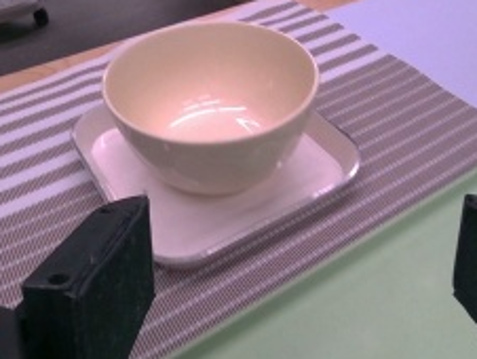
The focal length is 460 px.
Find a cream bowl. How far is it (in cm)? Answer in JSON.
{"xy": [210, 85], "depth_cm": 30.8}
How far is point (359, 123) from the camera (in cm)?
33.4
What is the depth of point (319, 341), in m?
0.219
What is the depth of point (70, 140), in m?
0.320
